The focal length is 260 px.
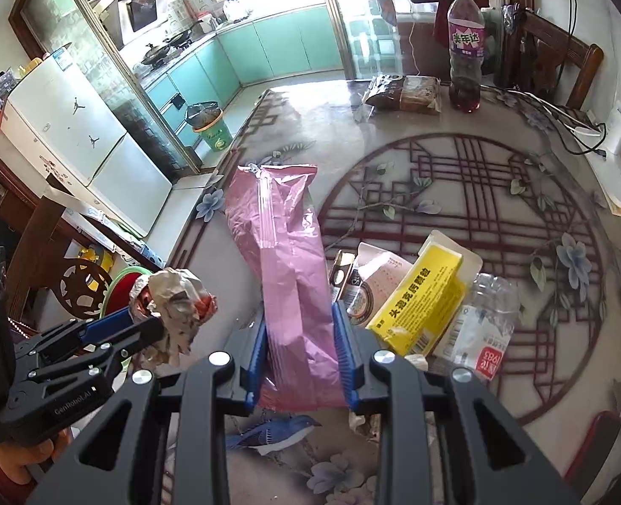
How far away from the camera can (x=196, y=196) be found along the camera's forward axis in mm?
1661

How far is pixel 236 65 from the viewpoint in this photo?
2.189m

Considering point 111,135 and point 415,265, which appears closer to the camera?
point 415,265

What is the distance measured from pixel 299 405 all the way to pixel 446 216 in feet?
0.944

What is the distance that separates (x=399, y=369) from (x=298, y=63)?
2791mm

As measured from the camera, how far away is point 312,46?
189.8 centimetres

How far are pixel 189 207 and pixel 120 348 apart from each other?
5.554ft

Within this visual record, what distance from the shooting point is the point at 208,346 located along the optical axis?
29.5 centimetres

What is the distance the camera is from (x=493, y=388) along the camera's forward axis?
0.191 metres

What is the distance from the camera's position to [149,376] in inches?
2.53

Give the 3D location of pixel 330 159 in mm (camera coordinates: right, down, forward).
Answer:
(33, -147, 396)

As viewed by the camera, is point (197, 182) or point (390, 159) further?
point (197, 182)

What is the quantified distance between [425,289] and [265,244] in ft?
0.526

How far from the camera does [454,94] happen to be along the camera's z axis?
14.48 inches

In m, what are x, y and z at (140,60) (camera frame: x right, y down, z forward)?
(-1.596, -1.801, 1.553)

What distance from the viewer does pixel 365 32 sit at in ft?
2.436

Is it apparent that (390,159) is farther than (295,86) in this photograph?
No

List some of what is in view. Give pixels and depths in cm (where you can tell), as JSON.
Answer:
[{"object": "crushed clear bottle", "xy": [482, 325]}, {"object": "yellow box", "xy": [419, 303], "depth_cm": 21.2}, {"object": "purple-labelled drink bottle", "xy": [466, 49], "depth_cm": 26.5}, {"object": "long pink bag", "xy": [281, 248], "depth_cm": 12.4}]
